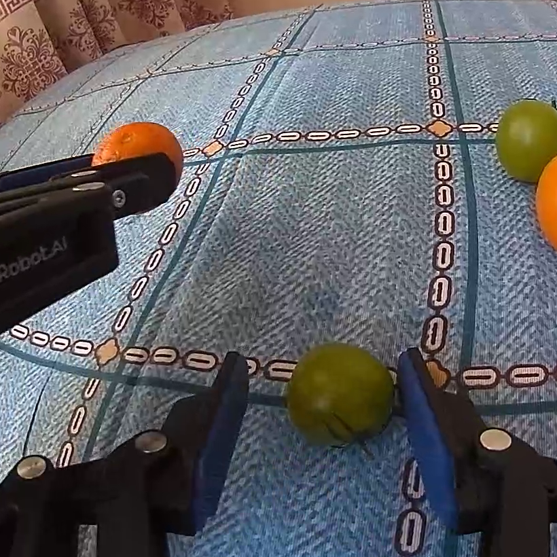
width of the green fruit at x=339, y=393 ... 1.2 in
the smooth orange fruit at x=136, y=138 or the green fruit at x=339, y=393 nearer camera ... the green fruit
